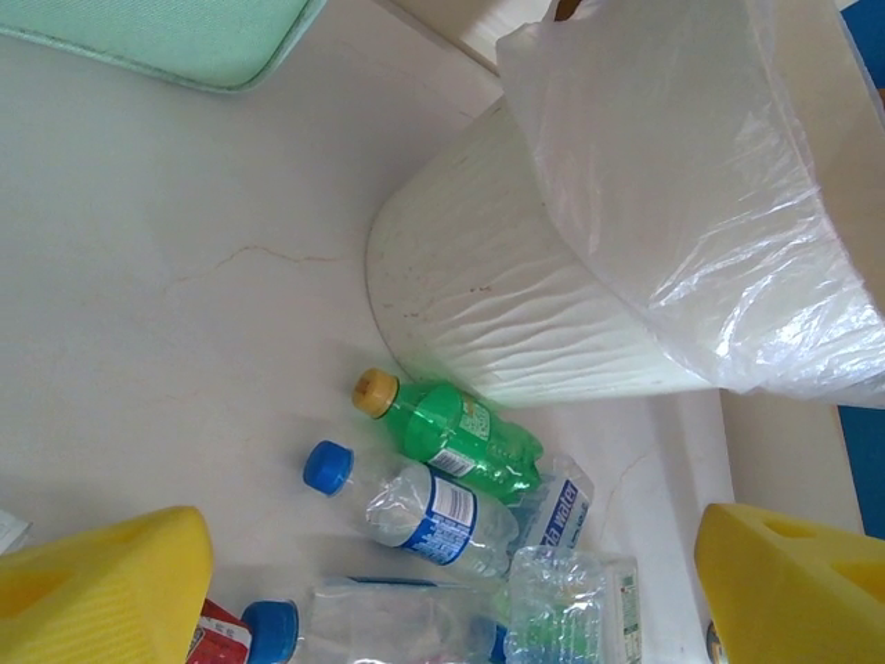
1. To photograph it on a seamless paper sweep, which of the yellow cap at <376, 388> or the bottle at <444, 429> would need the shorter sheet?
the yellow cap
2. The left gripper takes the yellow cap at <376, 388> and the right gripper takes the bottle at <444, 429>, both held across their width. Which gripper is closed further, right arm or left arm?
left arm
